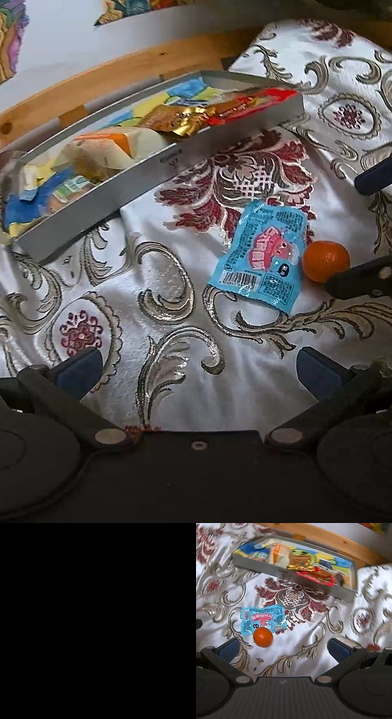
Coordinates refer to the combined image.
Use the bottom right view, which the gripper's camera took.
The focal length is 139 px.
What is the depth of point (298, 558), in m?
0.35
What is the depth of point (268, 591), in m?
0.31
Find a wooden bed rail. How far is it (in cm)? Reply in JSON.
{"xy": [320, 530], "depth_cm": 45.3}
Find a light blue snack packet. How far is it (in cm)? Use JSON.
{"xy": [263, 619], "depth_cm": 26.8}
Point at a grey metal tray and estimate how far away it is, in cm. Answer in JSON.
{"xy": [282, 572], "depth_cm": 32.5}
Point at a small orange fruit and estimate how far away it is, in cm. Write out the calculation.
Location: (263, 636)
Edge pixels: (255, 629), (270, 645)
Apparent size = √((270 - 255)² + (645 - 629)²) = 22 px
True size ≈ 3.7 cm
Depth = focal length · true size / apparent size = 139 · 3.7 / 22 = 23.4 cm
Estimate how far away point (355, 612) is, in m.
0.29
